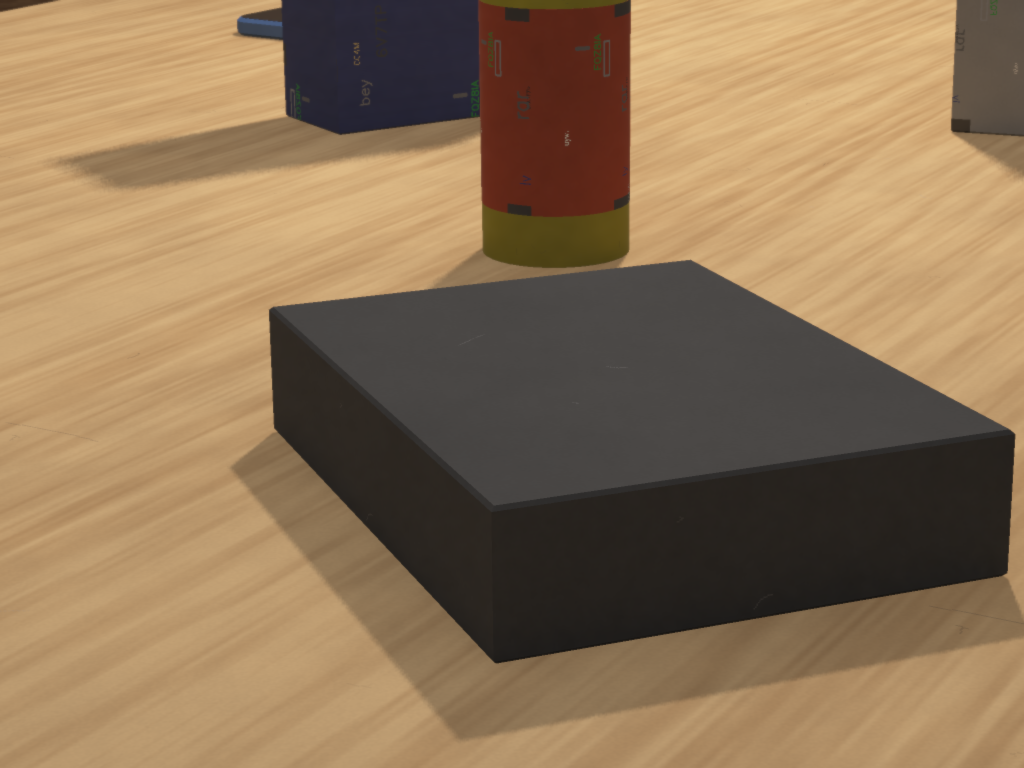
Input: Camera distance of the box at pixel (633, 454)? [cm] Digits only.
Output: 42.8
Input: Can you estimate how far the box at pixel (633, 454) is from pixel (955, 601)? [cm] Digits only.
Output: 6.7
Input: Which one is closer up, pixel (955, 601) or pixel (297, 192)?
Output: pixel (955, 601)
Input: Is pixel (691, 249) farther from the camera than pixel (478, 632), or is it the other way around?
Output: pixel (691, 249)
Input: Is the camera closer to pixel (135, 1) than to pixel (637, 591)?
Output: nope
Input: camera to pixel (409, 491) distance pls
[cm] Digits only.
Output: 44.5
